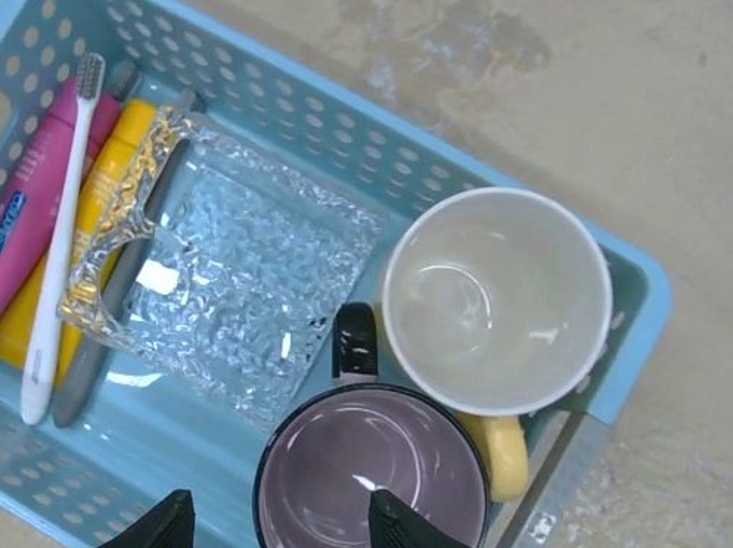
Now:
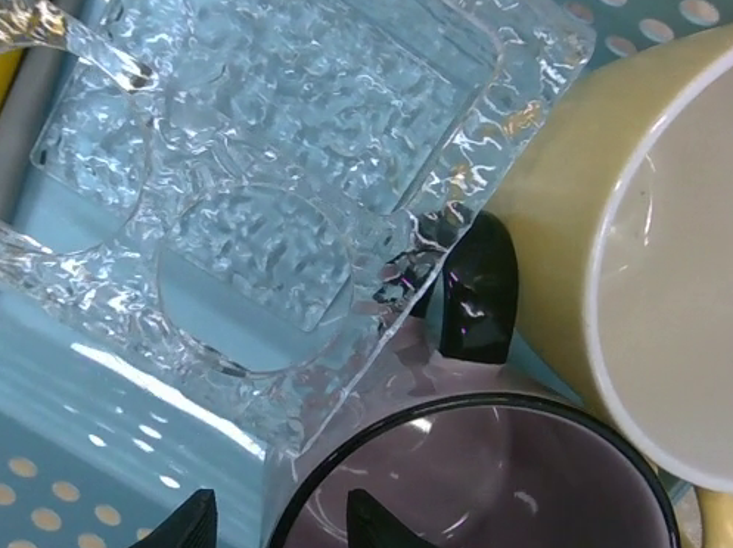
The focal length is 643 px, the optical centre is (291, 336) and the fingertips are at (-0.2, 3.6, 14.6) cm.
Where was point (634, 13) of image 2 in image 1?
[407, 200]
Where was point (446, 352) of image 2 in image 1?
[344, 370]
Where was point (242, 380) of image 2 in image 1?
[240, 396]
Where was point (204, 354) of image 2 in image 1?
[221, 383]
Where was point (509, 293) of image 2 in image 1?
[372, 341]
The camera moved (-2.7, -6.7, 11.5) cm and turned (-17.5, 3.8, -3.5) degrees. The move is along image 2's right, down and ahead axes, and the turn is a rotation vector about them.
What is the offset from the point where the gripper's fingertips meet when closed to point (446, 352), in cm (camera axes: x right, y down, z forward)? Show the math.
Match in image 1: (344, 370)
Lens distortion: small
Without the rotation = (344, 370) rotated by (17.5, -3.8, 3.5) degrees = (306, 172)
Disparity in y = 172 - 352 = -180 px
Pixels from centre = 172 - 336 = -164 px
Depth = (focal length * move down - pixels from centre * move ahead) / disparity = (643 * (-6.7) - (-164) * 11.5) / (-180) = (-4308.1 - (-1886)) / (-180) = -2422.1 / (-180) = 13.5 cm
Right of the camera = (x - centre x) * depth / focal length = (446 - 291) * 13.5 / 643 = 3.3 cm
Down from the camera = (y - centre y) * depth / focal length = (352 - 336) * 13.5 / 643 = 0.3 cm
From the fingertips = (right, down, depth) - fingertips = (3.3, 0.3, 13.5) - (-0.2, 3.6, 14.6) = (3.5, -3.3, -1.1) cm
Between the fingers? no
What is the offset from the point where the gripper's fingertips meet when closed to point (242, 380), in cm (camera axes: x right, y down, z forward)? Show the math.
Match in image 1: (240, 396)
Lens distortion: small
Without the rotation = (240, 396) rotated by (17.5, -3.8, 3.5) degrees = (198, 192)
Disparity in y = 192 - 380 = -188 px
Pixels from centre = 192 - 336 = -144 px
Depth = (focal length * move down - pixels from centre * move ahead) / disparity = (643 * (-6.7) - (-144) * 11.5) / (-188) = (-4308.1 - (-1656)) / (-188) = -2652.1 / (-188) = 14.1 cm
Right of the camera = (x - centre x) * depth / focal length = (242 - 291) * 14.1 / 643 = -1.1 cm
Down from the camera = (y - centre y) * depth / focal length = (380 - 336) * 14.1 / 643 = 1.0 cm
From the fingertips = (right, down, depth) - fingertips = (-1.1, 1.0, 14.1) - (-0.2, 3.6, 14.6) = (-0.9, -2.6, -0.5) cm
Between the fingers? no
